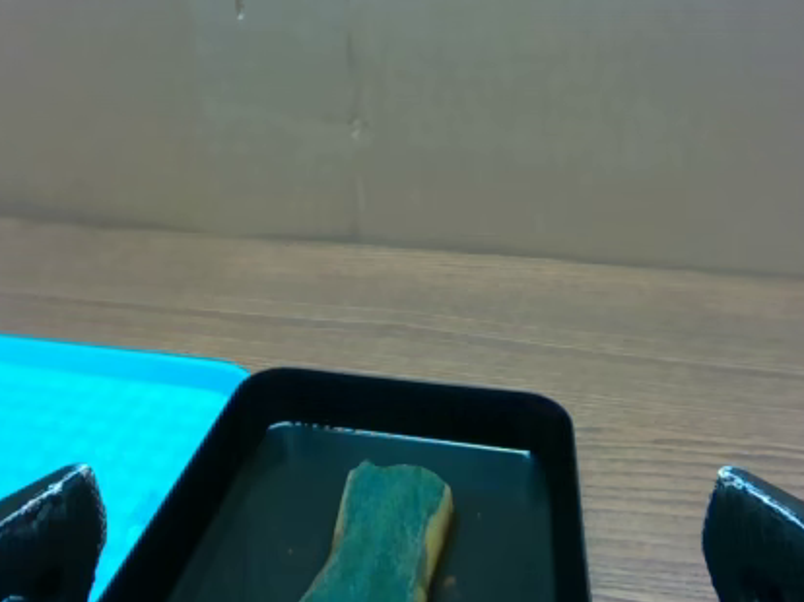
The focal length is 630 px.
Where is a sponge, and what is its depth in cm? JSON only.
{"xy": [395, 513], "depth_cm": 28.7}
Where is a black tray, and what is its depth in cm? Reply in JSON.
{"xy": [232, 552], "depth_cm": 29.5}
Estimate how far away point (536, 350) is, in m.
0.472
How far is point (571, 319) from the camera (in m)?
0.512
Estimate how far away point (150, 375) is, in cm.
42.6
